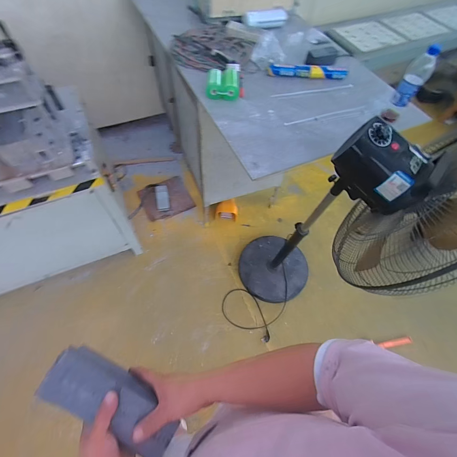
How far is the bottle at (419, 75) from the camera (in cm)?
80.1
